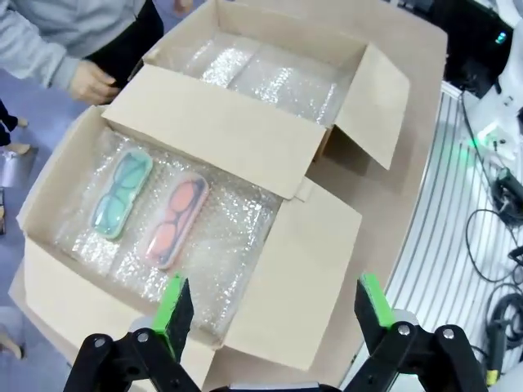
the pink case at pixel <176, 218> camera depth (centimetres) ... 47.1
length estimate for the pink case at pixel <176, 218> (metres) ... 0.162
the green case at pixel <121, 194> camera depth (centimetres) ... 44.5
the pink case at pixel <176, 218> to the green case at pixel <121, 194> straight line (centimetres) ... 10.1
